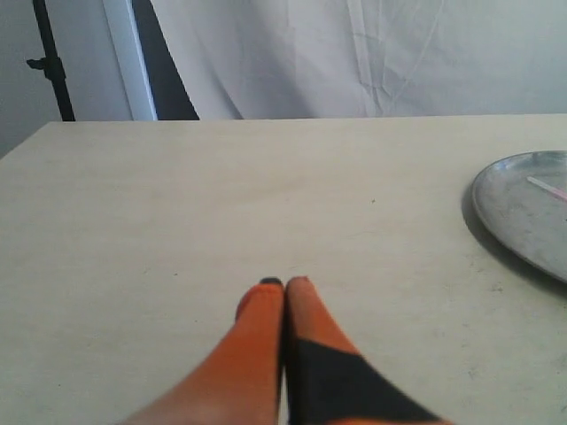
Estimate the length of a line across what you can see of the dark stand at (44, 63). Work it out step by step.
True size: about 4.4 cm
Opposite edges: (30, 67), (59, 59)
Apparent size = sqrt((59 - 30)^2 + (67 - 59)^2) = 30 px
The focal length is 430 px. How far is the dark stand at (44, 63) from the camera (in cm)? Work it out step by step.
Distance = focal length * true size / apparent size = 430 * 4.4 / 30 = 63.1 cm
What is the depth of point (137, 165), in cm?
55.1
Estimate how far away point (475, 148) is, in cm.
56.2
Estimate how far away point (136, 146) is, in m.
0.598
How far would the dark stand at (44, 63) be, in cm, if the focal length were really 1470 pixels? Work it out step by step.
Distance = focal length * true size / apparent size = 1470 * 4.4 / 30 = 215.6 cm
